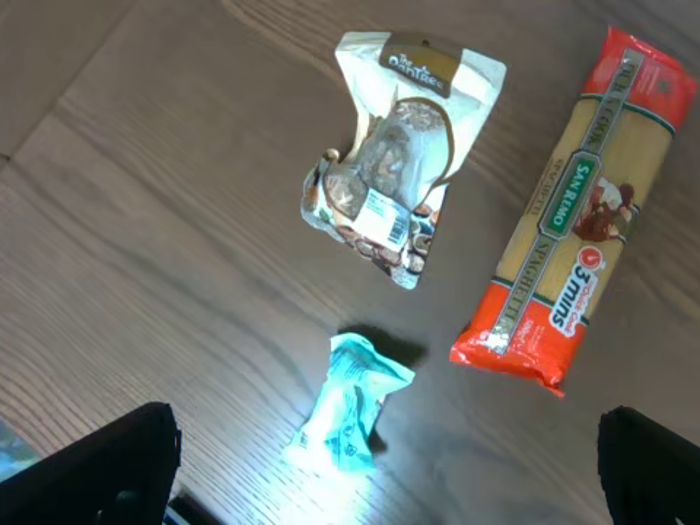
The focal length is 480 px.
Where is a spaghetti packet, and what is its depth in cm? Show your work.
Pixel: (521, 337)
Endpoints: (506, 372), (651, 45)
Apparent size = sqrt((651 - 506)^2 + (372 - 45)^2) = 358 px
Actual size ≈ 30.6 cm
Depth = focal length * actual size / apparent size = 480 * 30.6 / 358 = 41.0 cm
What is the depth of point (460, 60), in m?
0.436
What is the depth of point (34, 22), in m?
0.434
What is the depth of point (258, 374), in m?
0.429
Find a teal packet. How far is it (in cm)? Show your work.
Pixel: (327, 446)
Endpoints: (324, 472), (375, 350)
Apparent size = sqrt((375 - 324)^2 + (472 - 350)^2) = 132 px
Actual size ≈ 10.5 cm
Depth = focal length * actual size / apparent size = 480 * 10.5 / 132 = 38.2 cm
